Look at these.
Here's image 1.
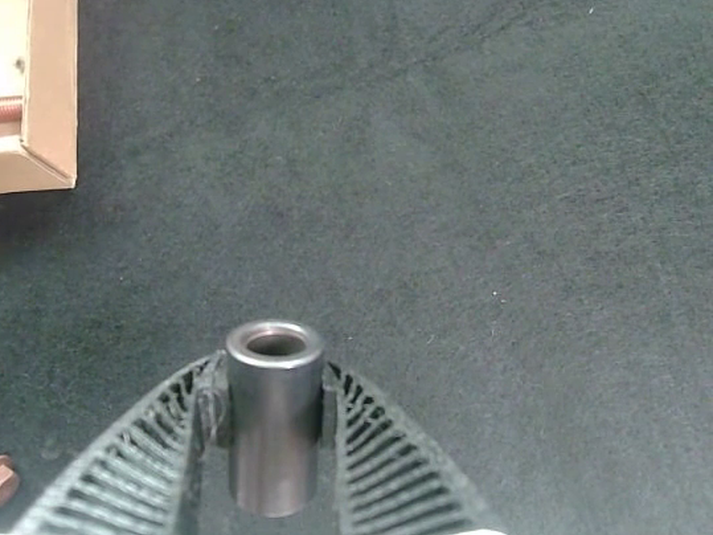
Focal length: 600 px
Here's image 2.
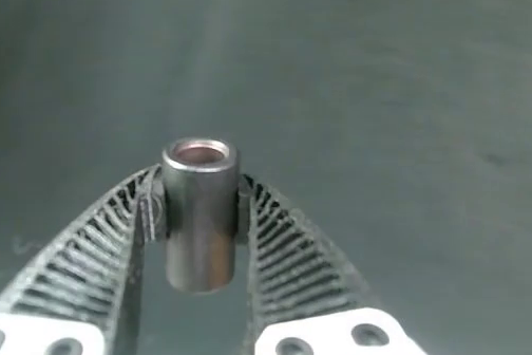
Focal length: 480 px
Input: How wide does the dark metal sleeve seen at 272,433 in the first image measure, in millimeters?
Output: 19
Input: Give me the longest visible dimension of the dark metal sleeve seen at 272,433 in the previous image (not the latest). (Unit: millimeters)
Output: 41
